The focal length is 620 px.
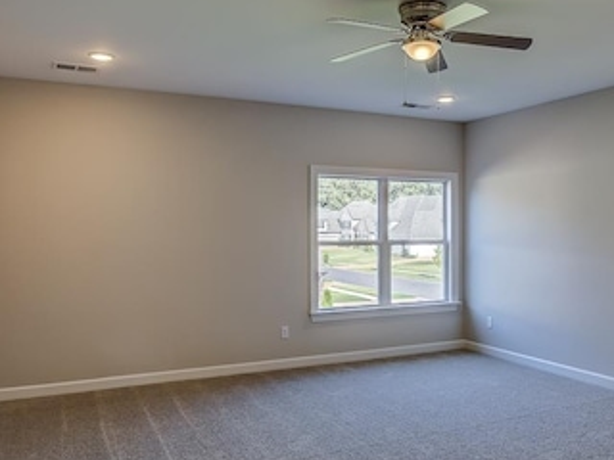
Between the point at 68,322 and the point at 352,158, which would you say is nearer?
the point at 68,322

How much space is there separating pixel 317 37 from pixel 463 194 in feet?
11.9

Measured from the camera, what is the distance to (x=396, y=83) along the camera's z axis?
5259 millimetres

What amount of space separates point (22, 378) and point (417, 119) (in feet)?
15.3

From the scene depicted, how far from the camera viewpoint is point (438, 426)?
14.4 feet

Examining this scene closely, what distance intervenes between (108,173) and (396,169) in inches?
118

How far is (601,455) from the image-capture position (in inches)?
148

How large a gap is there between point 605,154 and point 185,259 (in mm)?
3970

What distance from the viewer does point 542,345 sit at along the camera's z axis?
6.03 metres

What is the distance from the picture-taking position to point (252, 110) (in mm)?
6123

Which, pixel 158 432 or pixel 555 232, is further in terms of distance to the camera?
pixel 555 232

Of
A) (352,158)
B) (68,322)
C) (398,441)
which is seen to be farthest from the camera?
(352,158)

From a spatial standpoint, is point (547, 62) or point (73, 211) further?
point (73, 211)

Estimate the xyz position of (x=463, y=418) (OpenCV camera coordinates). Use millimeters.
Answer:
(1182, 1421, 4541)

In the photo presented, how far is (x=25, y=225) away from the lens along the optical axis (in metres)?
5.34

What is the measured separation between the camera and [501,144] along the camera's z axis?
21.5ft

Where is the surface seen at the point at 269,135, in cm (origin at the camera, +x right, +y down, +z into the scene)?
(-36, -94, 617)

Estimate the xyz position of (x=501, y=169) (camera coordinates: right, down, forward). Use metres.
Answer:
(2.13, -0.66, 6.57)

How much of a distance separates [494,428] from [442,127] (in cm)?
376

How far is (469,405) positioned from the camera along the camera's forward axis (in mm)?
4867

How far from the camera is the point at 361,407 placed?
4868 mm

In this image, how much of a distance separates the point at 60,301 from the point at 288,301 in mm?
2086

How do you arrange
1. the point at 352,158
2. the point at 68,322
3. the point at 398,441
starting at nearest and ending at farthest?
the point at 398,441, the point at 68,322, the point at 352,158
